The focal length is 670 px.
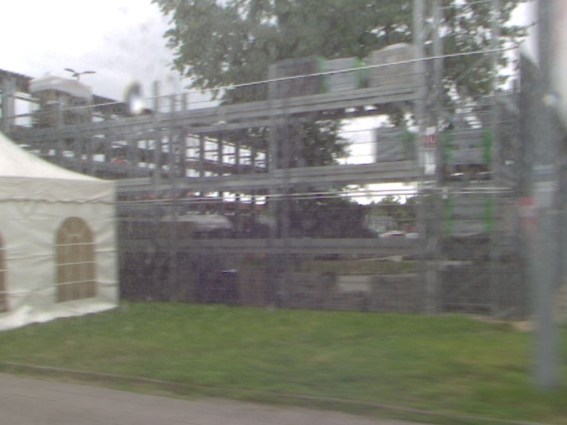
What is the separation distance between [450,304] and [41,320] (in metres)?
7.48

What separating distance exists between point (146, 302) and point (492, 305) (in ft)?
21.9

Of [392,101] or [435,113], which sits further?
[435,113]

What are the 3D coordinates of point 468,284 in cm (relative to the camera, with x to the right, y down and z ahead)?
(346, 132, 1265)

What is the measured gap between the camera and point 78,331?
944 cm

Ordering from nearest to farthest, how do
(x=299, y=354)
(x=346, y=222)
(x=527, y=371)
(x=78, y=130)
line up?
(x=527, y=371), (x=299, y=354), (x=346, y=222), (x=78, y=130)

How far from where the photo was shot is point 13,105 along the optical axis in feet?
57.3

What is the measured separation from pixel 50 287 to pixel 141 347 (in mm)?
3379

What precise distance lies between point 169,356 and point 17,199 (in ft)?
14.1

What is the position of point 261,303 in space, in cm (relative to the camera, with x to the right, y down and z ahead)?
(-44, 167, 1257)

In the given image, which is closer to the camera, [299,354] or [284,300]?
[299,354]

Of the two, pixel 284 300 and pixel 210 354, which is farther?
pixel 284 300

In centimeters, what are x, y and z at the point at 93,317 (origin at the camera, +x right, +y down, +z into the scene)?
(-328, 174, 1126)

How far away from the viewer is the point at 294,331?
9248 mm

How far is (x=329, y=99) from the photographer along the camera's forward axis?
1207 cm

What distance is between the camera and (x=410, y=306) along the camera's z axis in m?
11.4

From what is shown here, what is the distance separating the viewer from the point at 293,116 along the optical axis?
12.9 m

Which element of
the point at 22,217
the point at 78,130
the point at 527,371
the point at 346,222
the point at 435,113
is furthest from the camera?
the point at 78,130

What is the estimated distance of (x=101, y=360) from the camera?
7.78m

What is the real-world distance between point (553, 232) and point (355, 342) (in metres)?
3.28

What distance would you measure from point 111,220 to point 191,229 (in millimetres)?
1773

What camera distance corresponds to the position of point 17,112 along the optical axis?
1754 cm

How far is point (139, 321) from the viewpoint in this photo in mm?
10267
